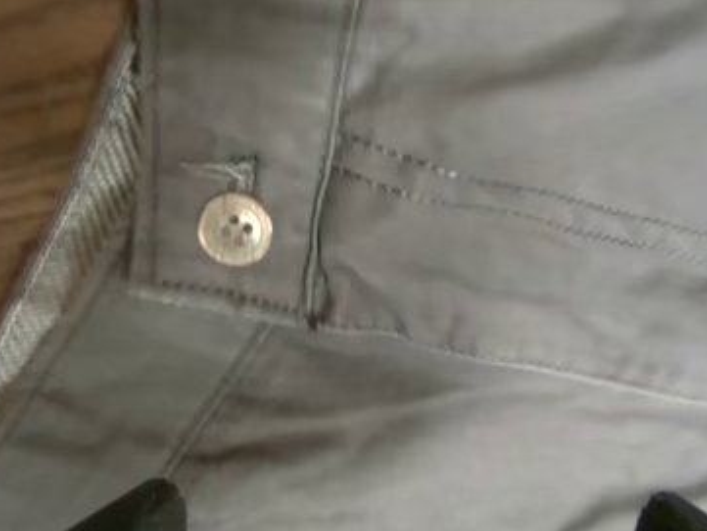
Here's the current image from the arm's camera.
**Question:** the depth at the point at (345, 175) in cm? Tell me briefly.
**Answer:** Depth: 14.9 centimeters.

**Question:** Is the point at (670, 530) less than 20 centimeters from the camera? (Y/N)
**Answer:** Y.

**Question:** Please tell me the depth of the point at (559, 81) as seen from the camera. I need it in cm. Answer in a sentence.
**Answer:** I'd say 14.8 centimeters.

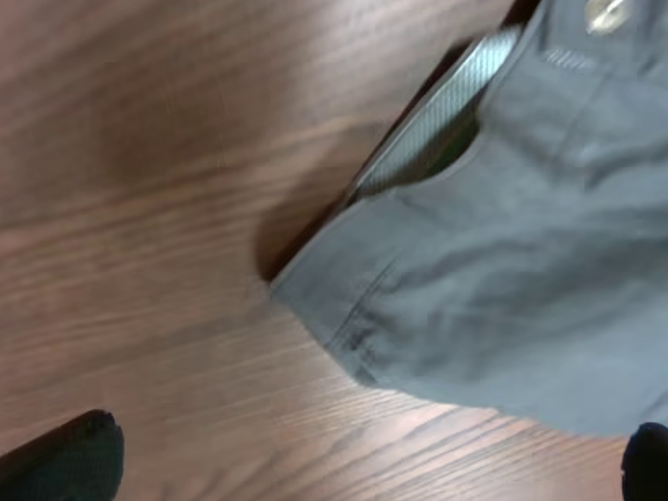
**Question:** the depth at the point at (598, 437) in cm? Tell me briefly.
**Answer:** Depth: 31.1 centimeters.

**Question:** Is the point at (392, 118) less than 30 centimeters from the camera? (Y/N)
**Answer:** Y.

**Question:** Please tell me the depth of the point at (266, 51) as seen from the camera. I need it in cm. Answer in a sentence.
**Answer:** I'd say 20.7 centimeters.

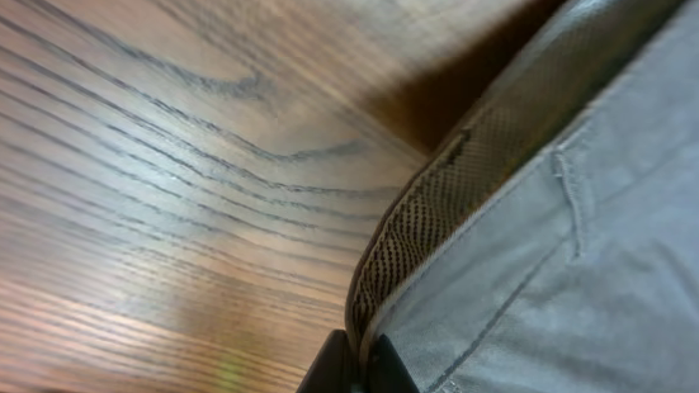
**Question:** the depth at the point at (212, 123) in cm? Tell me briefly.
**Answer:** Depth: 13.2 centimeters.

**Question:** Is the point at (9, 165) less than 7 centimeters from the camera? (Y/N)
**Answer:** N.

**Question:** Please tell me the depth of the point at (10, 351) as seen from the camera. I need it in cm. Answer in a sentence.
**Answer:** I'd say 17.8 centimeters.

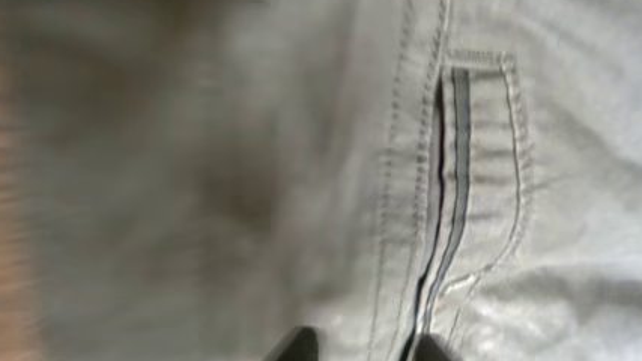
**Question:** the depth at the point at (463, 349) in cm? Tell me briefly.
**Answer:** Depth: 18.7 centimeters.

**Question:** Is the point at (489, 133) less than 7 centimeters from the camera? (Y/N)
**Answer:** N.

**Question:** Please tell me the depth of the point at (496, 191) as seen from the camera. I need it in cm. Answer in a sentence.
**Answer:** I'd say 15.3 centimeters.

